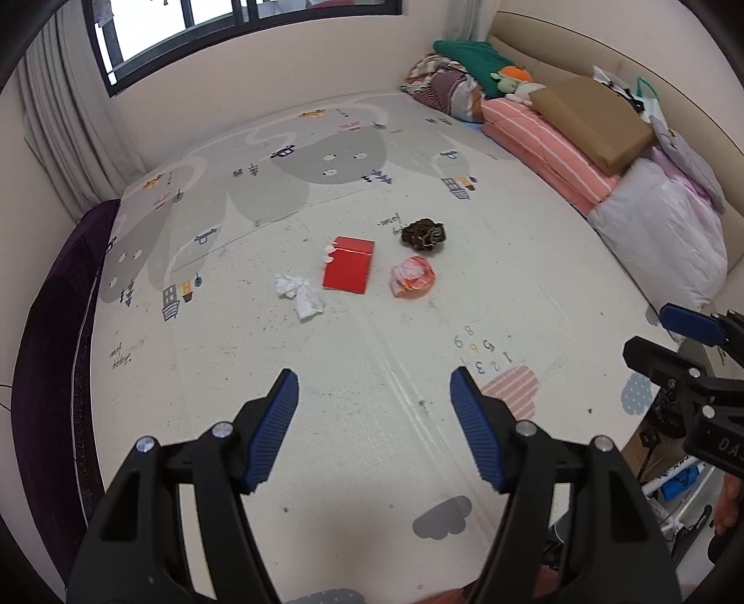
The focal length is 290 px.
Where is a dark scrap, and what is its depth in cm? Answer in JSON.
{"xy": [424, 233], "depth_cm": 59.7}
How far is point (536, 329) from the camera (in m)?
0.539
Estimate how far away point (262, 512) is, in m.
0.364
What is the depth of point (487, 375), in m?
0.494
